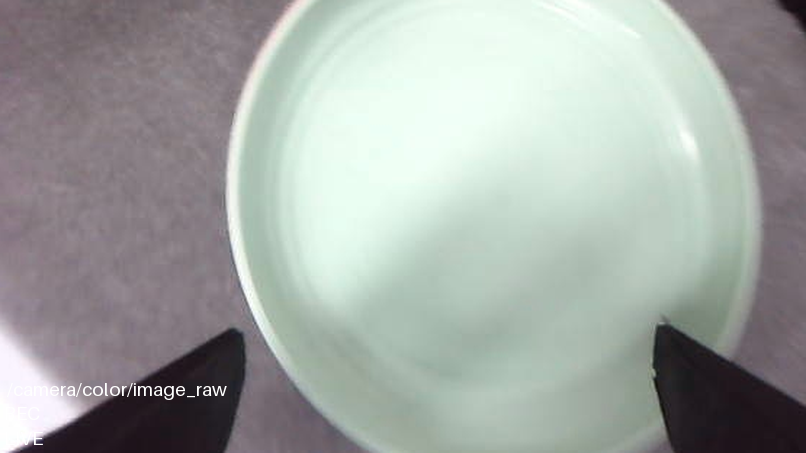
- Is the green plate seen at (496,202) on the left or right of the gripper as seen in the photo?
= right
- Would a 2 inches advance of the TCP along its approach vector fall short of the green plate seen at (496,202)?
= Yes.
